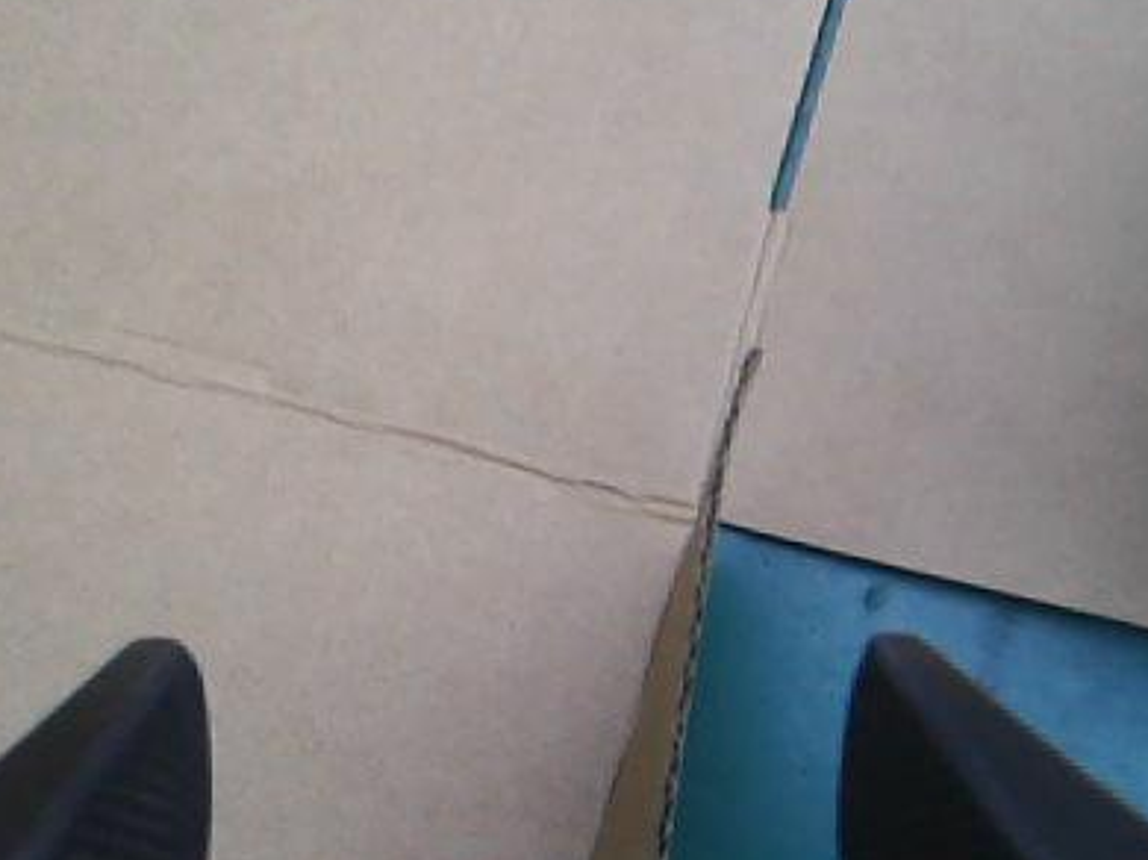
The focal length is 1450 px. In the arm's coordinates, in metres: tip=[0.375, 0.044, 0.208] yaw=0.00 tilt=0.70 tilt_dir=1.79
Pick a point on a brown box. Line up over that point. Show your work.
Brown box: pixel (151, 163)
Going straight down, the gripper lands at: (639, 794)
Offset right in the image ~ -0.102 m
Offset up in the image ~ 0.126 m
Image right, in the arm's axes = (cos(yaw), sin(yaw)) = (cos(0.00), sin(0.00)) = (1.000, 0.000)
Image up, in the arm's axes = (-sin(yaw), cos(yaw)) = (0.000, 1.000)
Move = offset right * image right + offset up * image up = -0.102 * (1.000, 0.000) + 0.126 * (0.000, 1.000) = (-0.102, 0.126) m
Goal = tip + move = (0.375, 0.044) + (-0.102, 0.126) = (0.273, 0.170) m
Distance to move = sqrt((-0.102)**2 + 0.126**2) = 0.162 m
Lined up already (within 0.02 m)? 0.162 >= 0.02, so no
